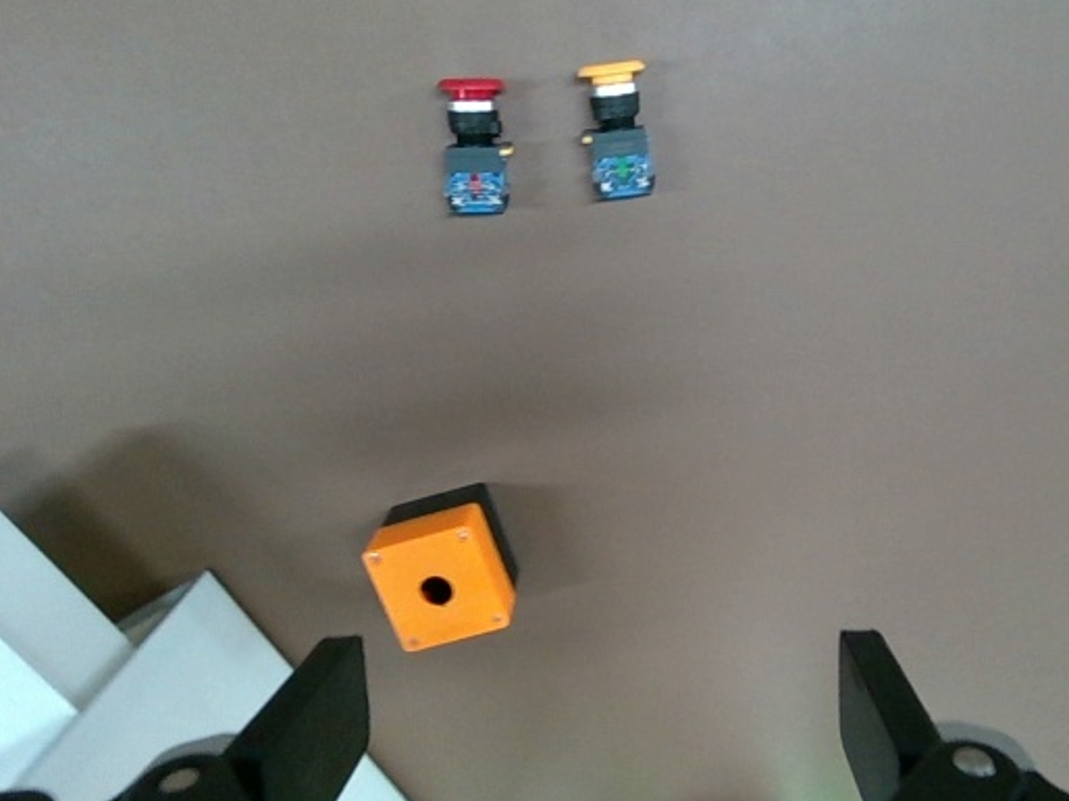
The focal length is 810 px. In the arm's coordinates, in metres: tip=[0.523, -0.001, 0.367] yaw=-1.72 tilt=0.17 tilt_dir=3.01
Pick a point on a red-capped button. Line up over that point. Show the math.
Red-capped button: at (468, 90)
Spot straight below the gripper: (631, 286)
Offset right in the image ≈ -0.090 m
Offset up in the image ≈ 0.121 m
Image right, in the arm's axes = (cos(yaw), sin(yaw)) = (cos(-1.72), sin(-1.72)) = (-0.149, -0.989)
Image up, in the arm's axes = (-sin(yaw), cos(yaw)) = (0.989, -0.149)
Move = offset right × image right + offset up × image up = -0.090 × (-0.149, -0.989) + 0.121 × (0.989, -0.149) = (0.133, 0.071) m
Goal = tip + move = (0.523, -0.001) + (0.133, 0.071) = (0.656, 0.070) m
Distance to move = √(0.133² + 0.071²) = 0.151 m
Already lined up (within 0.02 m)? 0.151 ≥ 0.02, so no
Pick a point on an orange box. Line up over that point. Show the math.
Orange box: at (439, 564)
Spot straight below the gripper: (631, 286)
Offset right in the image ≈ -0.122 m
Offset up in the image ≈ -0.163 m
Image right, in the arm's axes = (cos(yaw), sin(yaw)) = (cos(-1.72), sin(-1.72)) = (-0.149, -0.989)
Image up, in the arm's axes = (-sin(yaw), cos(yaw)) = (0.989, -0.149)
Move = offset right × image right + offset up × image up = -0.122 × (-0.149, -0.989) + (-0.163) × (0.989, -0.149) = (-0.143, 0.145) m
Goal = tip + move = (0.523, -0.001) + (-0.143, 0.145) = (0.380, 0.144) m
Distance to move = √((-0.143)² + 0.145²) = 0.204 m
Already lined up (within 0.02 m)? 0.204 ≥ 0.02, so no
